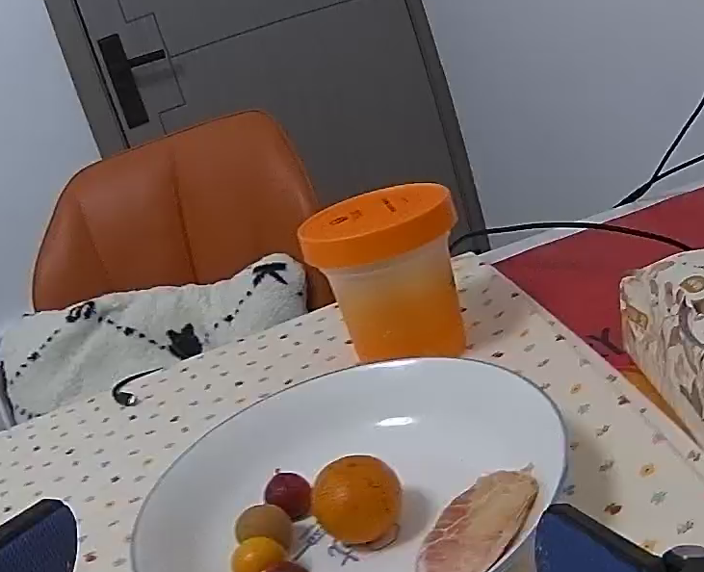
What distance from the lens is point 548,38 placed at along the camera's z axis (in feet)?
4.07

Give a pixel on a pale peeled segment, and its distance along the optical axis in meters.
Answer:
(476,520), 0.271 meters

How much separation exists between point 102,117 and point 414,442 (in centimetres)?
146.8

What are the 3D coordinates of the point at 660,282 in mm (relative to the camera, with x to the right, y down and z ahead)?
(157, -4, 343)

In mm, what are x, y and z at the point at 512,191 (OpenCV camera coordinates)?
(377, -224, 1656)

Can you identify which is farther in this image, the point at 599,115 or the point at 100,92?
the point at 100,92

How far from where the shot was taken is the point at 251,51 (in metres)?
1.66

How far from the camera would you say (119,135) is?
1.63 metres

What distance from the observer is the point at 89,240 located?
39.60 inches

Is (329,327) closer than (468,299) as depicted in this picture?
No

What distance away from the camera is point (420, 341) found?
17.80 inches

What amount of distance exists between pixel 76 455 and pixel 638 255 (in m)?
0.45

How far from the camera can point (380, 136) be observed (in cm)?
179.1

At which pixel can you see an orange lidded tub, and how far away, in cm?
[388, 281], 43.4 cm

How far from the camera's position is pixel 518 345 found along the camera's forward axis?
0.45 m

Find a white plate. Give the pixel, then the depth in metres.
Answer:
(473,391), 0.359 metres

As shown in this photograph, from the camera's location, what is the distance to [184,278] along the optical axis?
1022mm

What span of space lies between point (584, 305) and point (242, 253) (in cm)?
59.2

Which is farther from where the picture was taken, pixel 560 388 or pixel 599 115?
pixel 599 115

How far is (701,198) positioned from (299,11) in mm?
1290
